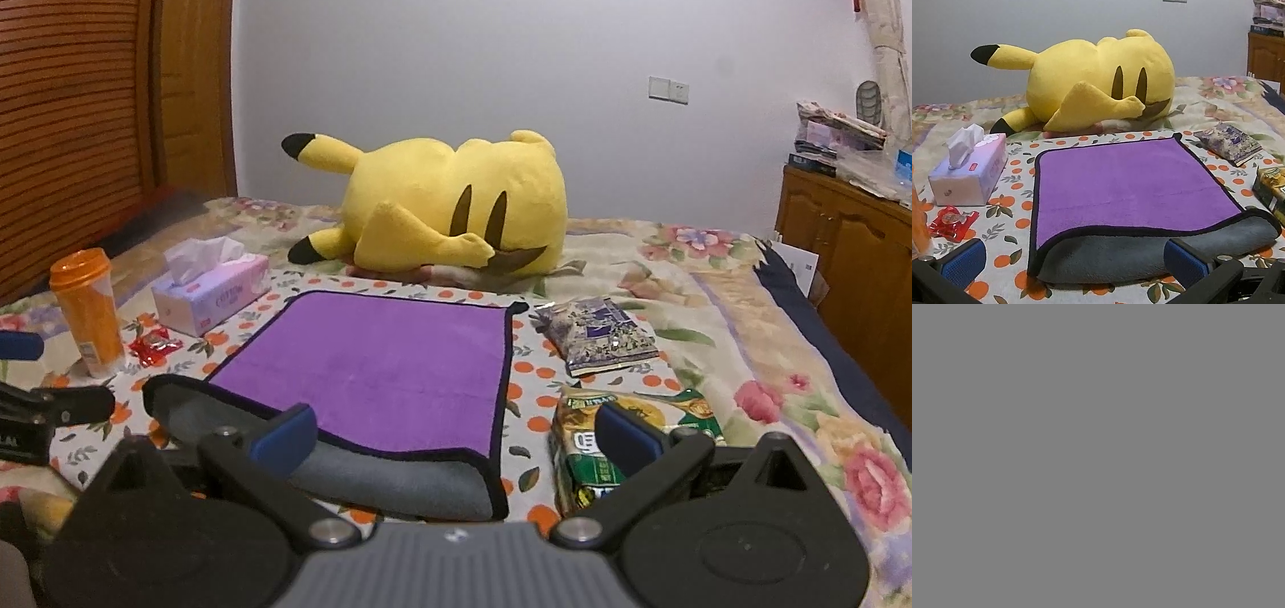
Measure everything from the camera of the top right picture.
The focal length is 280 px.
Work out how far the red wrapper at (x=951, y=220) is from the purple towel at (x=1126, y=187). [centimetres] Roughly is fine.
It comes to 26 cm.
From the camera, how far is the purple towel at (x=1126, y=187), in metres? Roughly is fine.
0.42 m.
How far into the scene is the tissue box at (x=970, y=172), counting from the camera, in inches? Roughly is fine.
I'd estimate 14 in.
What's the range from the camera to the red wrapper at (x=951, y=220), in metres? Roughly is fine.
I'd estimate 0.33 m.
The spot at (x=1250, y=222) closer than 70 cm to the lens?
yes
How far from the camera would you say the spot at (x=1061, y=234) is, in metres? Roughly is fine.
It's about 0.24 m away.
